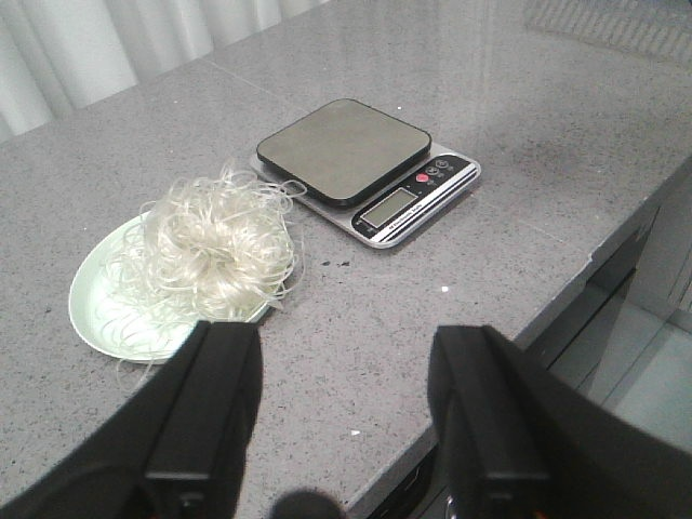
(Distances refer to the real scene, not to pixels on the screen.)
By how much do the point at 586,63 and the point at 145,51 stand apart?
0.605 m

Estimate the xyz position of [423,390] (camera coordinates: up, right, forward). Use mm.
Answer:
(-107, 52, 365)

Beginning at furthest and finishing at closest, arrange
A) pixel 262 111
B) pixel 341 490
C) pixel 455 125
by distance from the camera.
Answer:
pixel 262 111 > pixel 455 125 > pixel 341 490

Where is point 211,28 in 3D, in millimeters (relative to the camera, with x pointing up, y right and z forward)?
(319, -209, 824)

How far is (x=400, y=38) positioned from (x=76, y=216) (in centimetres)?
50.9

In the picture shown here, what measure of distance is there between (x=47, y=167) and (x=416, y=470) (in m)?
0.534

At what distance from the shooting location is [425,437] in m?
0.350

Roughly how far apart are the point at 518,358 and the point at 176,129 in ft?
2.088

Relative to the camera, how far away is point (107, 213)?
0.549 m

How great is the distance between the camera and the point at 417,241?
0.471 m

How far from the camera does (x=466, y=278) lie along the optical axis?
0.434 m

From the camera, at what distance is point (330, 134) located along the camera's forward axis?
1.795 ft

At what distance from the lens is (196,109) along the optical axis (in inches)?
27.38

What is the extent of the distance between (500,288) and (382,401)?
0.445 ft

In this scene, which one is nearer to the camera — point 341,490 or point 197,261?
point 341,490

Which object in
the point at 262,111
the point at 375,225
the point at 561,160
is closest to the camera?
the point at 375,225

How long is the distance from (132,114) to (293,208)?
0.321 meters

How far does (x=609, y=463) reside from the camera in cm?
6.7

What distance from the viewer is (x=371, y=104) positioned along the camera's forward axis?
656 mm

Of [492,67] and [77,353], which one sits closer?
[77,353]

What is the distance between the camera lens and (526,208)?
488mm

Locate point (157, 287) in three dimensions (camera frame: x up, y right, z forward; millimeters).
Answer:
(-39, -145, 408)

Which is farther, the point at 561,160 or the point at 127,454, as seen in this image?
the point at 561,160
